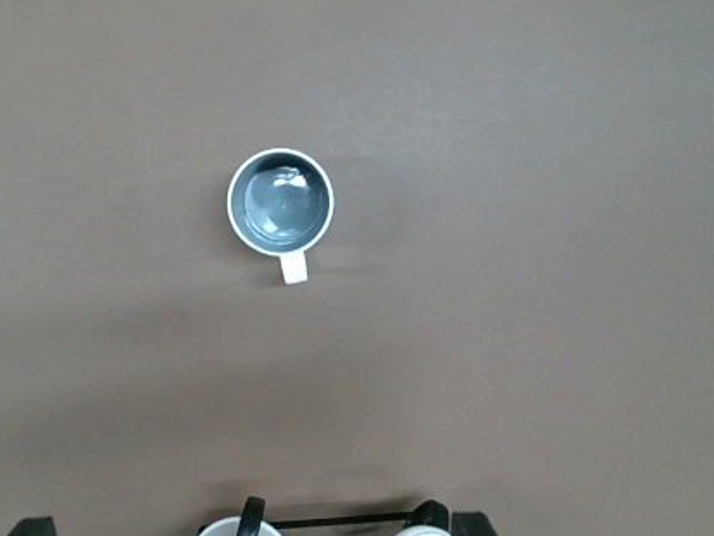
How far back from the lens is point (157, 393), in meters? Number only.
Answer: 0.616
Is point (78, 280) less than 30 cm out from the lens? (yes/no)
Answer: No
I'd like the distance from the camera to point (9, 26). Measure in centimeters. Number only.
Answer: 57.1
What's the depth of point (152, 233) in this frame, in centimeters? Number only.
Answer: 59.9
